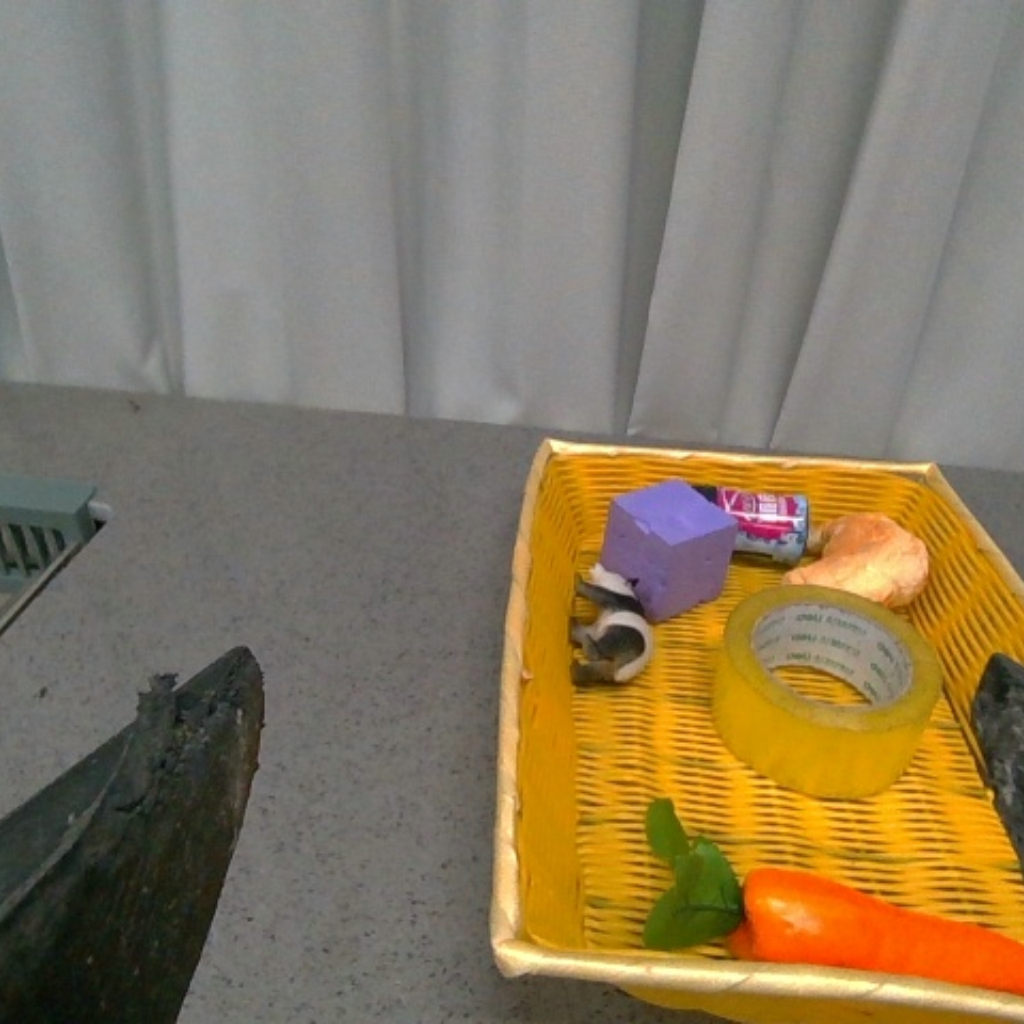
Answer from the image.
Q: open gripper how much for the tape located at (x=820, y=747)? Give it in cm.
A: 10.1 cm
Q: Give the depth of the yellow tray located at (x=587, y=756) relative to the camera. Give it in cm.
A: 43.8 cm
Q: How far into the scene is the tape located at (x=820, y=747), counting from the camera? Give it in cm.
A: 40.9 cm
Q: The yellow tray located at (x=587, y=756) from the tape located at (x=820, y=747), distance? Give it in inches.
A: 4.5 in
